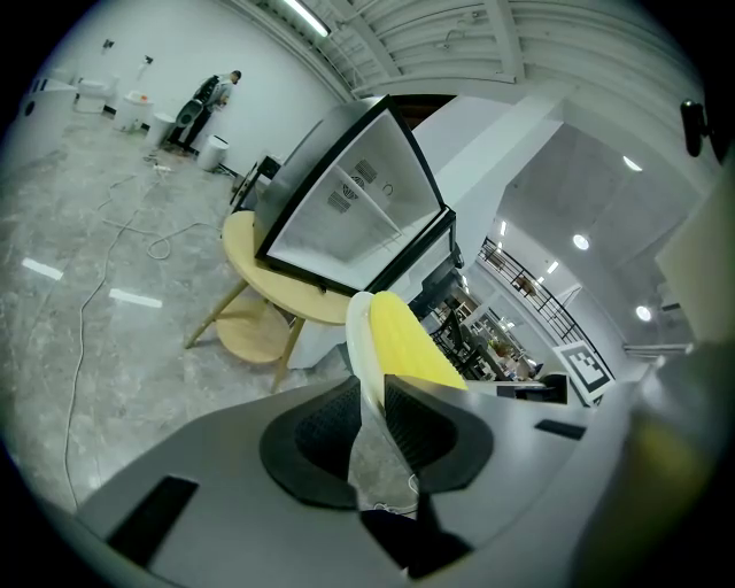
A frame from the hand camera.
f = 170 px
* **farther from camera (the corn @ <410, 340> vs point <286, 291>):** point <286, 291>
